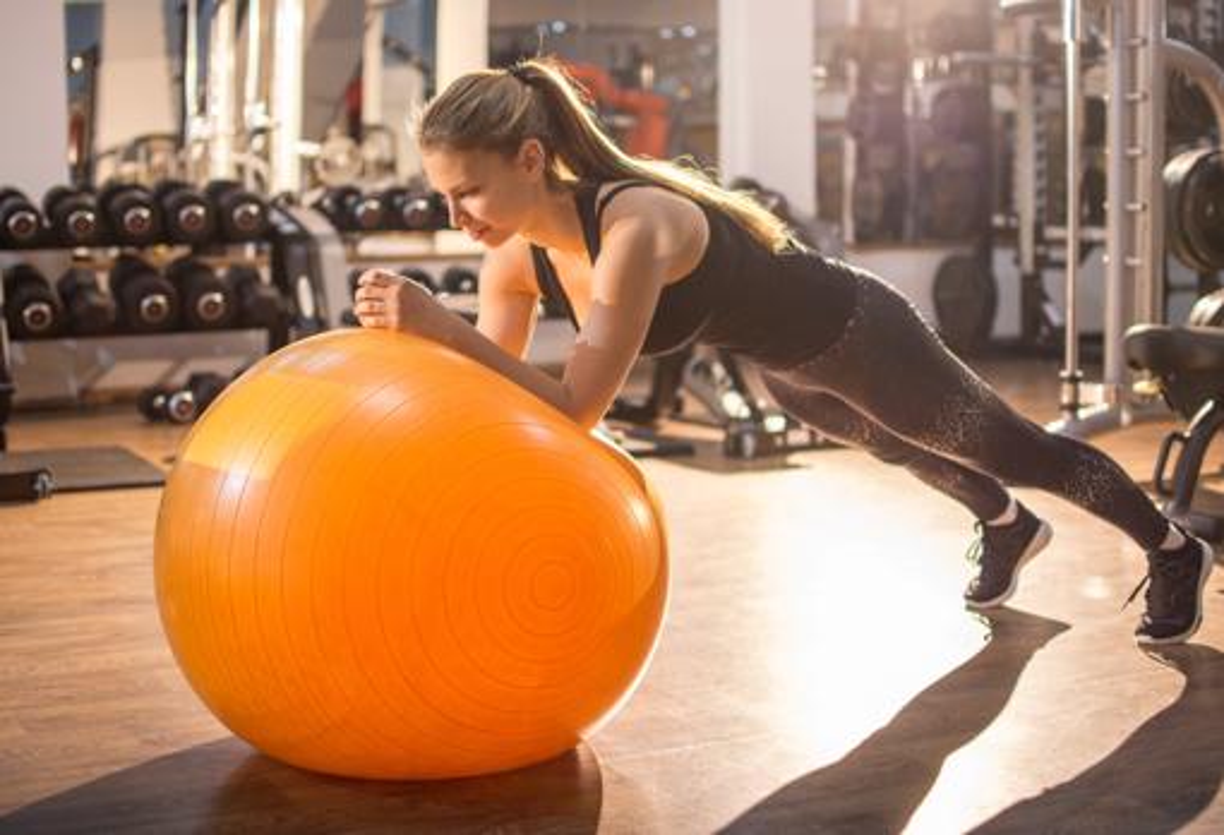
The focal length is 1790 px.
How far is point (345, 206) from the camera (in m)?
6.625
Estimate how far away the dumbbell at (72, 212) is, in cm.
597.7
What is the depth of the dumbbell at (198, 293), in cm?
614.5
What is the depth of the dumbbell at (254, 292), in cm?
620.7
